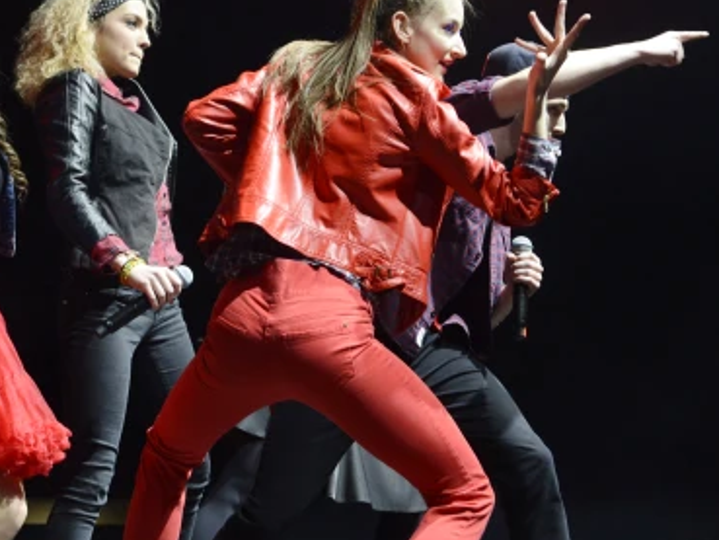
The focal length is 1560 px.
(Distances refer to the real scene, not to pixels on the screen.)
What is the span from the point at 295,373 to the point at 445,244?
2.26 feet

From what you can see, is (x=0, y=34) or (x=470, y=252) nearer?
(x=470, y=252)

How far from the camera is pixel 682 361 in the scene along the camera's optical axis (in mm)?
7004

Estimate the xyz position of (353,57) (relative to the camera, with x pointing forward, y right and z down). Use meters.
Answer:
(2.64, -0.01, -0.36)

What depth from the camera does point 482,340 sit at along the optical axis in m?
3.03

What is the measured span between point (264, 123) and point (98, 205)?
0.78m

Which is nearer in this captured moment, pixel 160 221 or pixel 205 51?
pixel 160 221

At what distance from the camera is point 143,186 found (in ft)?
10.9

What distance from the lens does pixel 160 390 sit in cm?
333

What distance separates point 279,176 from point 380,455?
0.48 meters

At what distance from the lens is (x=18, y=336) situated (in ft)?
28.5

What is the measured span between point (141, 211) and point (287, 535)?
15.3 ft

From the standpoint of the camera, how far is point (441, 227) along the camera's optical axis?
10.0 ft

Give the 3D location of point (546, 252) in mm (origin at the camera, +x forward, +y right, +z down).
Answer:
(7182, 856, -81)

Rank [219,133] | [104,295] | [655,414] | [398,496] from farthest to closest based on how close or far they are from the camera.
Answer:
1. [655,414]
2. [398,496]
3. [104,295]
4. [219,133]

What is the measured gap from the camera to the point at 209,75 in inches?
311

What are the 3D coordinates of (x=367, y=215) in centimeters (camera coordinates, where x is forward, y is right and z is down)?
(257, 1, -9)

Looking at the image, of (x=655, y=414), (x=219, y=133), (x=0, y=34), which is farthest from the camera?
(x=0, y=34)

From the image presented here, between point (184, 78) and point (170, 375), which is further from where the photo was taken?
point (184, 78)

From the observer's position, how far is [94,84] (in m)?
3.23

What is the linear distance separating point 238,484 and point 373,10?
1.34 meters

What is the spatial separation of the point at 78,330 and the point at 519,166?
1.09m

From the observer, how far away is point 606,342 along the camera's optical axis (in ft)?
23.4
